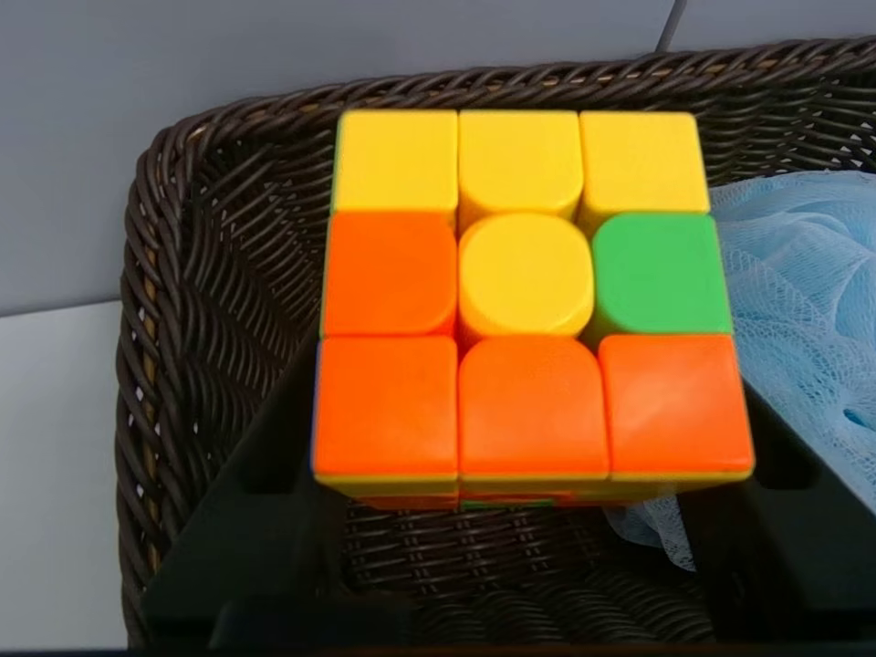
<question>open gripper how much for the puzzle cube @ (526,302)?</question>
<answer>1.9cm.</answer>
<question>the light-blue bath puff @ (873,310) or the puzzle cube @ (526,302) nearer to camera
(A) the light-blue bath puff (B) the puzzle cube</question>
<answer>B</answer>
